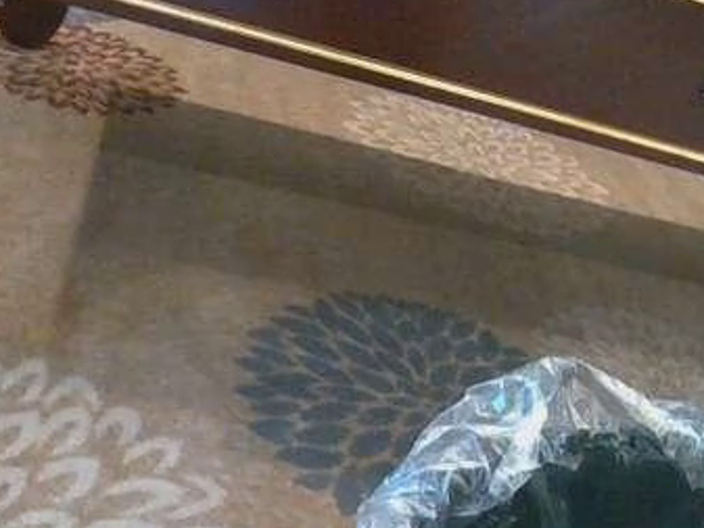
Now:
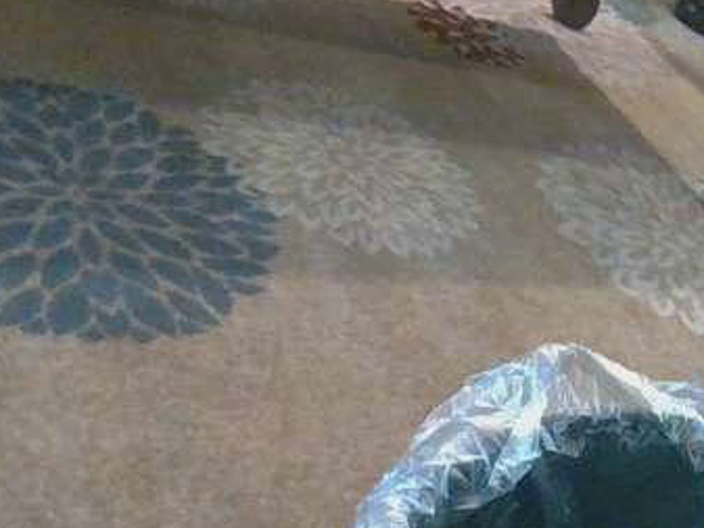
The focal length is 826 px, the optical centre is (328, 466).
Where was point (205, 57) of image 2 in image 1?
[535, 281]
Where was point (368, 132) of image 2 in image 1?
[686, 364]
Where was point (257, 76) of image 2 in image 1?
[582, 301]
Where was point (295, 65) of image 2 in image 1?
[615, 293]
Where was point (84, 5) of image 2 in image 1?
[433, 229]
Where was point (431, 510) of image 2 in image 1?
moved
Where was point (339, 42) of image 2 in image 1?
[654, 271]
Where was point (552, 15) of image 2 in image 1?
out of view
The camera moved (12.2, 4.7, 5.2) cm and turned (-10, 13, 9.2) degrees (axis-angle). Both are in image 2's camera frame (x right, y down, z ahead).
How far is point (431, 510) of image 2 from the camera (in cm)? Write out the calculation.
Same point in image 1: it moved, so can't triangulate
Estimated depth ~ 24.0 cm
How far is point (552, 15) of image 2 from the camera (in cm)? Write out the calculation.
Same point in image 1: out of view, so can't triangulate
Estimated depth ~ 156.9 cm
